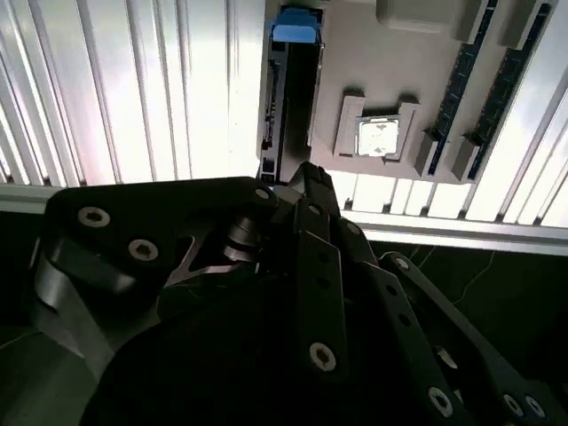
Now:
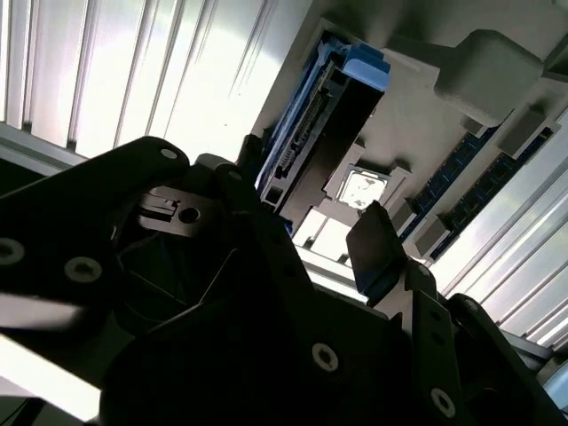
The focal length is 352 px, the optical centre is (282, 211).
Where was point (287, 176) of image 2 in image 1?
[272, 144]
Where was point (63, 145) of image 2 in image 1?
hidden
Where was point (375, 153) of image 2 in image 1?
[378, 97]
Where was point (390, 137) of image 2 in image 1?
[386, 76]
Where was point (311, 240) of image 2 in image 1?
[351, 201]
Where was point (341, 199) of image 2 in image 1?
[360, 152]
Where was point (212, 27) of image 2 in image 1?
[192, 40]
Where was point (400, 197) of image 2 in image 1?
[417, 131]
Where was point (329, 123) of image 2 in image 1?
[287, 87]
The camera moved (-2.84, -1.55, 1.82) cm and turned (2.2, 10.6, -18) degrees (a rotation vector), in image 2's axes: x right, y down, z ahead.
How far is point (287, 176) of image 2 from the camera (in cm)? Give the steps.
In image 1: (272, 144)
Lens distortion: small
Without the rotation = (272, 144) rotated by (-2.2, -10.6, 18) degrees = (227, 147)
Parallax in x = 227 - 287 = -60 px
Pixels from centre = 227 - 282 = -55 px
Depth = (focal length * move right - pixels from centre * move ahead) / parallax = (352 * (-2.84) - (-55) * 1.82) / (-60) = (-999.68 - (-100.1)) / (-60) = -899.58 / (-60) = 15.0 cm
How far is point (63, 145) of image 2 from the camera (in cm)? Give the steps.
In image 1: hidden, so can't triangulate
Depth by eye ≈ 31.4 cm
